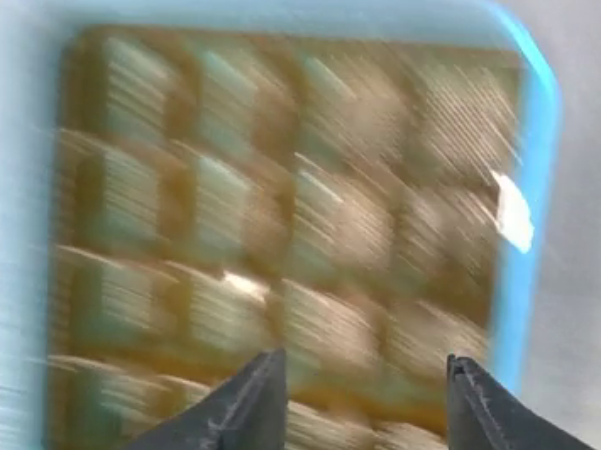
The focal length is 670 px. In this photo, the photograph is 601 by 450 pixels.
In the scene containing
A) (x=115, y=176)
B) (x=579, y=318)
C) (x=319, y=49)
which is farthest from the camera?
(x=115, y=176)

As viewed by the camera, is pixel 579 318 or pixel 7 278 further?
pixel 7 278

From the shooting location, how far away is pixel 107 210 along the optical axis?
29.7 cm

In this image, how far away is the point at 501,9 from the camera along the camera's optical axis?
24.9 centimetres

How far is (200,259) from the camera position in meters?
0.287

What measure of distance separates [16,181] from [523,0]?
0.243 meters

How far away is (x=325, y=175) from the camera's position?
0.267m

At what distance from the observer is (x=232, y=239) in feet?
0.923

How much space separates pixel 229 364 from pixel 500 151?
0.469 ft

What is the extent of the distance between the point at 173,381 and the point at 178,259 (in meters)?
0.055

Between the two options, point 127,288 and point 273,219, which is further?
point 127,288

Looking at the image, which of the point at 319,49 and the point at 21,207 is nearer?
the point at 319,49

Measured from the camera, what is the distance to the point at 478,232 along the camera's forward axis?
0.251 meters

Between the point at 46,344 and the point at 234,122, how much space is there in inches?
5.89

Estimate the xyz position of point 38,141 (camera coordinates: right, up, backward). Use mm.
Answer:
(-121, 38, -329)

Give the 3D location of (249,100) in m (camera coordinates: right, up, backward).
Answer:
(-0.020, 0.050, -0.279)

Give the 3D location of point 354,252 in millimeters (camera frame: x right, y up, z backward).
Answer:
(22, -11, -263)

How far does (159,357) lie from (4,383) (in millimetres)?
101

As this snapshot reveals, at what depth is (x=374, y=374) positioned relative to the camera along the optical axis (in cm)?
26.1

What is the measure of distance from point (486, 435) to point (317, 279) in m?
0.174

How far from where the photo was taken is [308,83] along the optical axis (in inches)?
10.73

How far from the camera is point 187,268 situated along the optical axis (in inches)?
11.41

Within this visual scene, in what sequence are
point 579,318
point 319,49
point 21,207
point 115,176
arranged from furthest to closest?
point 21,207 → point 115,176 → point 319,49 → point 579,318
